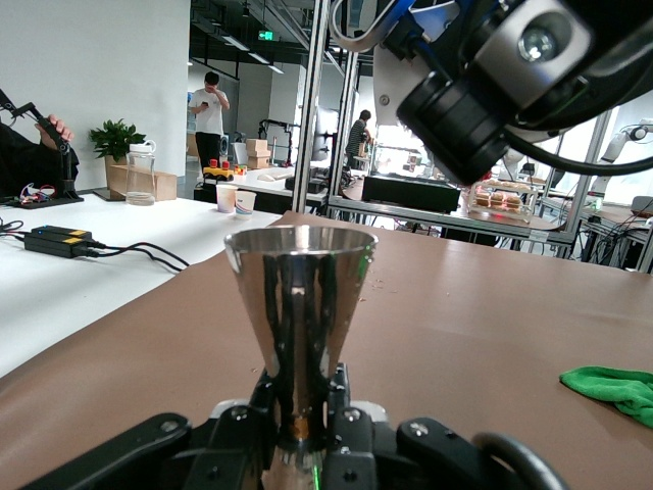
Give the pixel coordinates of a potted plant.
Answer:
(114, 138)

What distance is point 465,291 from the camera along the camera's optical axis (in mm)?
864

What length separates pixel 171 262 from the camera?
32.13 inches

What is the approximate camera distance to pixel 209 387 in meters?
0.435

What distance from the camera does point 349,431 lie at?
110 millimetres

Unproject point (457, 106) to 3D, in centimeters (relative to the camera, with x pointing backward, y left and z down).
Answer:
(-21.1, -6.9, -7.6)

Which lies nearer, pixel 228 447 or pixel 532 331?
pixel 228 447

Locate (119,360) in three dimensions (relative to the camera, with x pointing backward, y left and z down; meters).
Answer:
(-0.457, 0.244, 0.130)

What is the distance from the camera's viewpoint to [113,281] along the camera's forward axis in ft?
2.267

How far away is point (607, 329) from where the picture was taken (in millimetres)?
752

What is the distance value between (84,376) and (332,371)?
0.407 m

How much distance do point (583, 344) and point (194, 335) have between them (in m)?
0.633

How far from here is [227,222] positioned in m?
1.221

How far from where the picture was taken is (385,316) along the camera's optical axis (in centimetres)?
67.6

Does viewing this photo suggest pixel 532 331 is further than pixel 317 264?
Yes

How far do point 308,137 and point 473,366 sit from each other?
1.155 metres

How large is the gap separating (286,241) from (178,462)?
7.3 cm

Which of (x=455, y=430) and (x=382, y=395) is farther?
(x=382, y=395)
